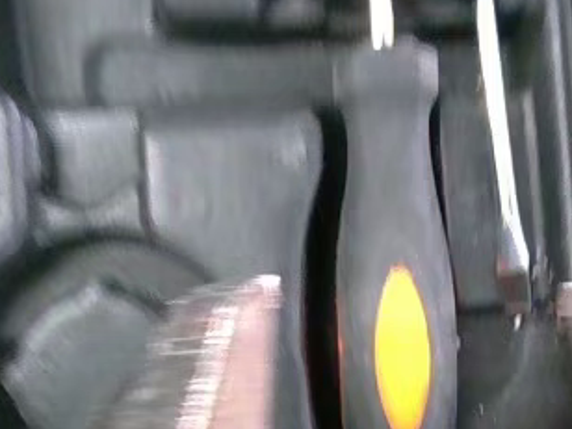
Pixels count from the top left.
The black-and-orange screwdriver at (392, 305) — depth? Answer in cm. 13.7 centimeters
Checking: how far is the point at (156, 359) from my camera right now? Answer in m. 0.080 meters
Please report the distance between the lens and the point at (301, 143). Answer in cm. 14.5 centimeters
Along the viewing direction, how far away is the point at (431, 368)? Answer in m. 0.136 meters
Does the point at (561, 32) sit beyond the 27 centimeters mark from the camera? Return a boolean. false
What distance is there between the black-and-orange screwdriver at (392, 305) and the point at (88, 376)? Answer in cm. 6.0 centimeters
